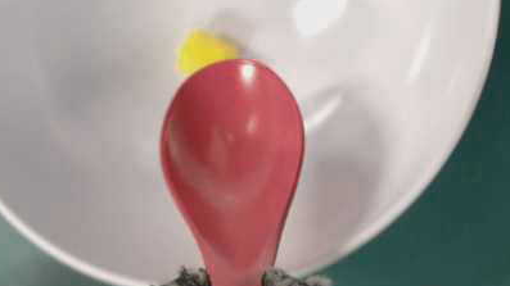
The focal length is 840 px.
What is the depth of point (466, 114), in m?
0.189
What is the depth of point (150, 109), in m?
0.262
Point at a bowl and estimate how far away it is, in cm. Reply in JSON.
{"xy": [37, 90], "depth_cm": 25.0}
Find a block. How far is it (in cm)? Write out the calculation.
Pixel: (207, 50)
Opposite edges: (177, 58), (227, 40)
Span in pixels = sqrt((227 - 177)^2 + (58 - 40)^2) = 53 px
Actual span ≈ 1.6 cm
Depth = focal length * actual span / span in pixels = 840 * 1.6 / 53 = 25.4 cm
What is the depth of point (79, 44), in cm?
26.1
